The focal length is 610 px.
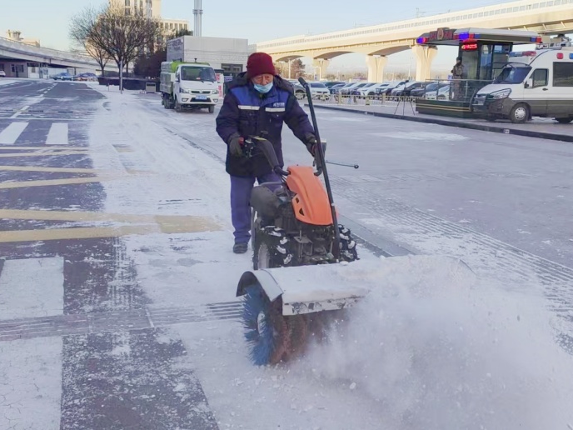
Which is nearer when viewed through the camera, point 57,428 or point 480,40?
point 57,428

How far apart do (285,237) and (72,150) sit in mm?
9243

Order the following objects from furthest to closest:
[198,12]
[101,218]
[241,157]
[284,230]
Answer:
1. [198,12]
2. [101,218]
3. [241,157]
4. [284,230]

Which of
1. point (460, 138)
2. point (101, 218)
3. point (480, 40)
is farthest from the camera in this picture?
point (480, 40)

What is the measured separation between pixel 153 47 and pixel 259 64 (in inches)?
2867

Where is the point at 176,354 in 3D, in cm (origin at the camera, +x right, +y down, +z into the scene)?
(-63, 79, 350)

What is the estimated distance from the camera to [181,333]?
3773 mm

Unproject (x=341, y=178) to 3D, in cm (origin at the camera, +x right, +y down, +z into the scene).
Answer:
(87, -58, 981)

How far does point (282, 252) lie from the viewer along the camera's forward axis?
13.3 feet

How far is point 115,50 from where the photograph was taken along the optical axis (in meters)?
64.4

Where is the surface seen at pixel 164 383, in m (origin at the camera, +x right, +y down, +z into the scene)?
(-0.63, 0.87, 3.18)

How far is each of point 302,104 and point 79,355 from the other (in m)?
32.6

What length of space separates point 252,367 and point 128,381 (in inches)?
25.7

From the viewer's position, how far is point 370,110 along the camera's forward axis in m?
30.3

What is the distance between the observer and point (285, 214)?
163 inches

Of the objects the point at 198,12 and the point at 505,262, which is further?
the point at 198,12

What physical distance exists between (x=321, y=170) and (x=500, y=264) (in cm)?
224

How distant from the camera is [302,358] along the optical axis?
3299mm

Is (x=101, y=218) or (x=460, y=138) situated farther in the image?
(x=460, y=138)

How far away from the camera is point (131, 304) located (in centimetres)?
422

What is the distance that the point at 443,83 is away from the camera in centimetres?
2634

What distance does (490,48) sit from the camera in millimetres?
24589

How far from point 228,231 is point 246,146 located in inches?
69.2
